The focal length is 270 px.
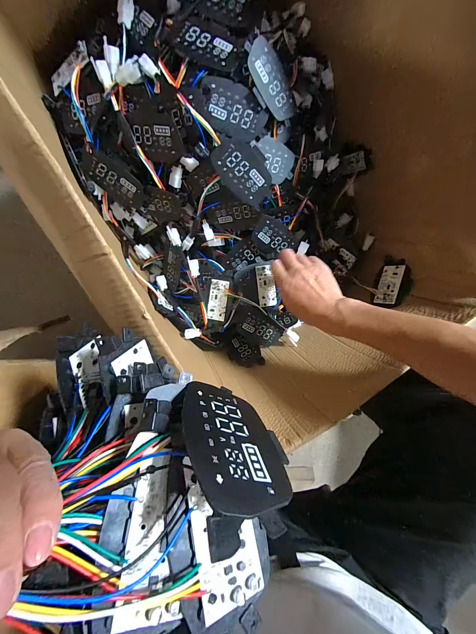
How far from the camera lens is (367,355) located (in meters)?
0.458

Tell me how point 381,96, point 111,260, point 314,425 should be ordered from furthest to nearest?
1. point 381,96
2. point 314,425
3. point 111,260

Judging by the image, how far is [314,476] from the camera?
709mm

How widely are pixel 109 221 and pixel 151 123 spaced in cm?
20.4

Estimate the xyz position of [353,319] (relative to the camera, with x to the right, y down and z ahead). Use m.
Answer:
(0.157, 0.003, 0.369)

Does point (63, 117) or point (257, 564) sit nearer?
point (257, 564)

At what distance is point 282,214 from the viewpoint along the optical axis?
0.528 metres

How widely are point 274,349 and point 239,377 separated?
0.114 metres

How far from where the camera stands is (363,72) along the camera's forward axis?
50.4 centimetres

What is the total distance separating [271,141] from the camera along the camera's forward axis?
0.443 metres

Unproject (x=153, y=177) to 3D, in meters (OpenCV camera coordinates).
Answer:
(-0.138, -0.230, 0.448)

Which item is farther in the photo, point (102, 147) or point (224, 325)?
point (224, 325)

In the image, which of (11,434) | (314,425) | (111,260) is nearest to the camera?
(11,434)

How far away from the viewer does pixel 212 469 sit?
0.135 metres

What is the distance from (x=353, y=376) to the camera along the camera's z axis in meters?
0.436

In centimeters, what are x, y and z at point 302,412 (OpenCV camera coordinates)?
(9.8, 14.5, 41.3)

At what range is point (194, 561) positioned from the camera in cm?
15.3

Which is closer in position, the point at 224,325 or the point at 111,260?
the point at 111,260

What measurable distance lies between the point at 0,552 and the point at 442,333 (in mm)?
372

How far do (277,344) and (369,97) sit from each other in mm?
512

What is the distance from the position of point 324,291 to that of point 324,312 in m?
0.035

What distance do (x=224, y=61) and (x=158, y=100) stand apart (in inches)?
4.23

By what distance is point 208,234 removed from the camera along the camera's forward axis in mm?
533
